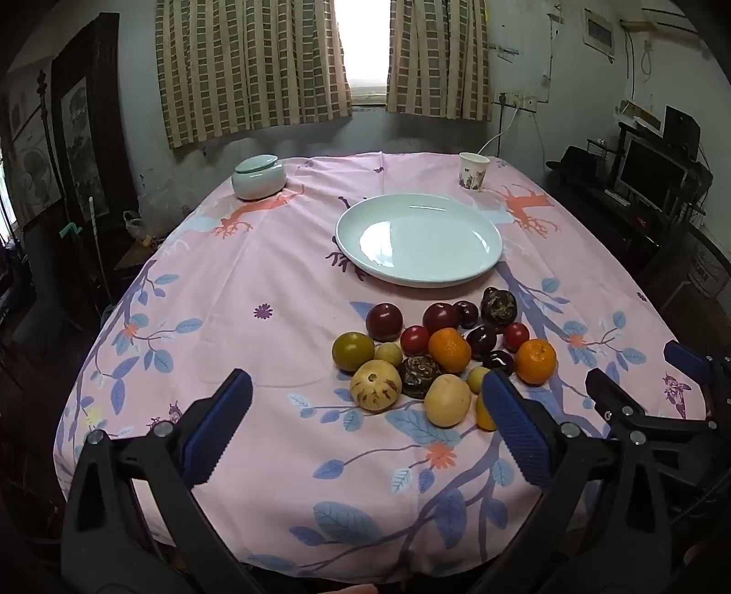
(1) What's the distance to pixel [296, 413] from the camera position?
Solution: 23.3 cm
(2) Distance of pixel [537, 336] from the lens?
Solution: 29.0 cm
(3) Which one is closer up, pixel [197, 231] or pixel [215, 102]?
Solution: pixel [197, 231]
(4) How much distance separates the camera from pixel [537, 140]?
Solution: 111.1 cm
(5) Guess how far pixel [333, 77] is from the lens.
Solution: 92.0 cm
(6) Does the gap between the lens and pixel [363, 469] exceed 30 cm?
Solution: nope
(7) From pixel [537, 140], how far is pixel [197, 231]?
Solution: 153.2 cm
